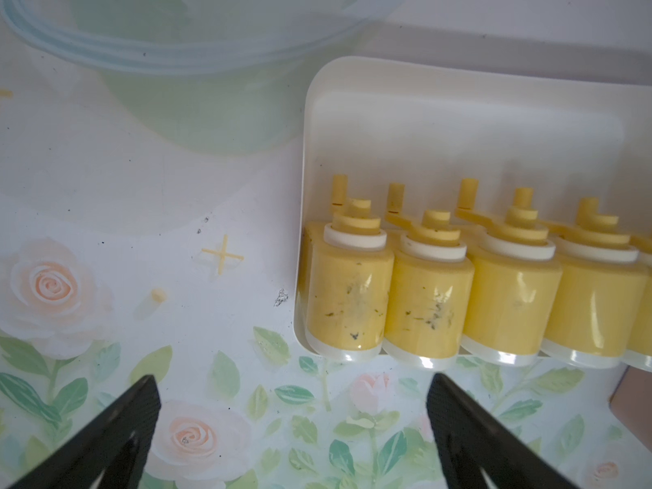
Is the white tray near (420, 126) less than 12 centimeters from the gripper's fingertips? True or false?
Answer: False
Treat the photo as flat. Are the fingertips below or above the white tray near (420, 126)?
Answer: Below
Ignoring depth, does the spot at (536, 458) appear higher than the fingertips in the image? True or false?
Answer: False
